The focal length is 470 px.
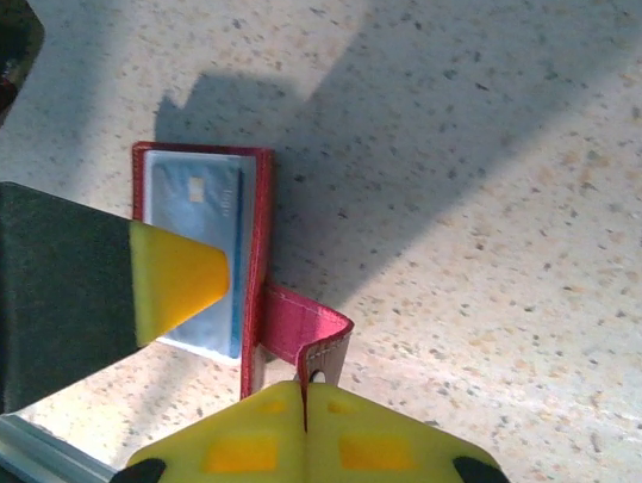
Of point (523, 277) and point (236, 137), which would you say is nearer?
point (523, 277)

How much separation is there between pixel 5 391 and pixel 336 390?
3.51 inches

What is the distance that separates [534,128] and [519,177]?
1.6 centimetres

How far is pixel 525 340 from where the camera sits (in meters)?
0.163

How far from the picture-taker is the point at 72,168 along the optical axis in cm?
27.0

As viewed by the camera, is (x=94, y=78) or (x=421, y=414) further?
(x=94, y=78)

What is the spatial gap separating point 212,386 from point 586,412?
0.165m

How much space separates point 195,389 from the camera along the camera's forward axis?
24.4 cm

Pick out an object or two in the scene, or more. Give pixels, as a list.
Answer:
- clear pocket [194, 200]

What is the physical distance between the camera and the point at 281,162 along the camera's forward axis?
20.0 centimetres

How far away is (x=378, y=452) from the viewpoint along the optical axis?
72mm

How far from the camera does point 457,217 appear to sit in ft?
0.553

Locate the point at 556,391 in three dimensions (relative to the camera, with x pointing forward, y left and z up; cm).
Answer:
(16.1, -8.0, -5.1)

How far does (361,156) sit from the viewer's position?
0.599ft

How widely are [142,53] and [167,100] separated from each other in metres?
0.030

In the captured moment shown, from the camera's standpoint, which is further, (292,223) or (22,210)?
(292,223)

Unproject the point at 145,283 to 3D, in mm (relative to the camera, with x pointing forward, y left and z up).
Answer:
(126, 48, -11)

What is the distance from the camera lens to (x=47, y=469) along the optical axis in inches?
13.06
